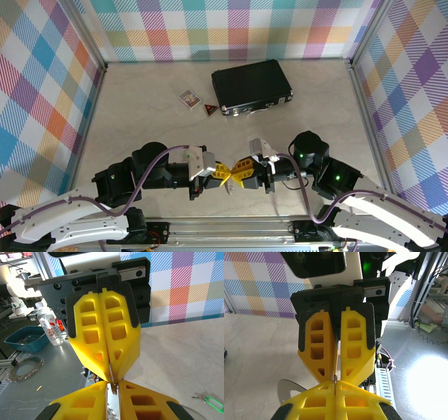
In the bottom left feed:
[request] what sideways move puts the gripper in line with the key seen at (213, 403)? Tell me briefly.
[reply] 26.9 centimeters to the right, roughly.
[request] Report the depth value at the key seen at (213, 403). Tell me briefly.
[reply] Its depth is about 35.9 centimeters.
